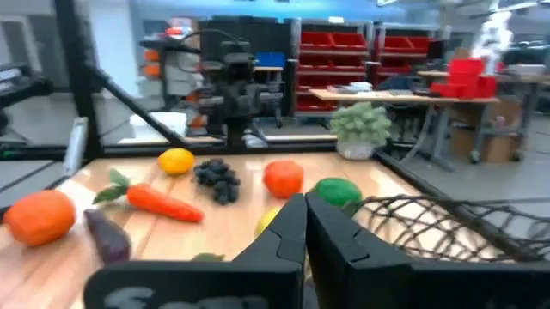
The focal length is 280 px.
[request] Tell me the sideways offset of the carrot at column 148, row 198 relative to the end effector. (in millimetres)
[reply] 220 mm to the left
[request] Determine if the end effector, advanced 210 mm along its pointing direction, would still be short of the carrot at column 148, row 198.
[reply] yep
